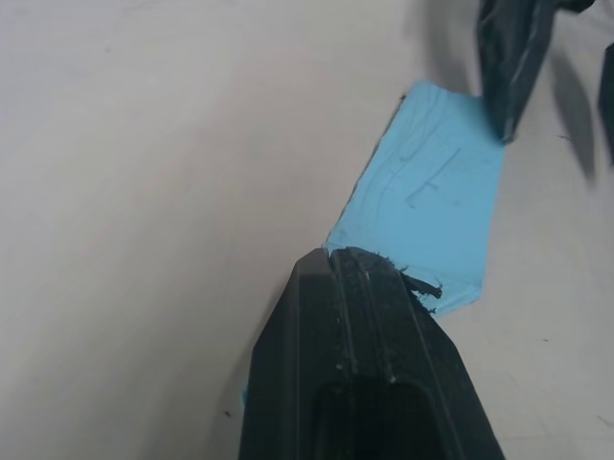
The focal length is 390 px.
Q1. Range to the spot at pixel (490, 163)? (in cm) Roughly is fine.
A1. 13 cm

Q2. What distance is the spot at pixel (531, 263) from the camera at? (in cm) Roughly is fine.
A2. 11 cm

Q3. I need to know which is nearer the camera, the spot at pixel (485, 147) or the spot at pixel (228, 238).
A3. The spot at pixel (228, 238)

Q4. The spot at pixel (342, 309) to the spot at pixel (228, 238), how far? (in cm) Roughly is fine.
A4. 5 cm

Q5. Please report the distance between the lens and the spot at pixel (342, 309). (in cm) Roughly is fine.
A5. 7 cm

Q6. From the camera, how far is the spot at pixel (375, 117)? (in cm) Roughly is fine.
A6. 13 cm

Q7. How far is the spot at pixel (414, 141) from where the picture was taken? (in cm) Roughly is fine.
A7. 13 cm

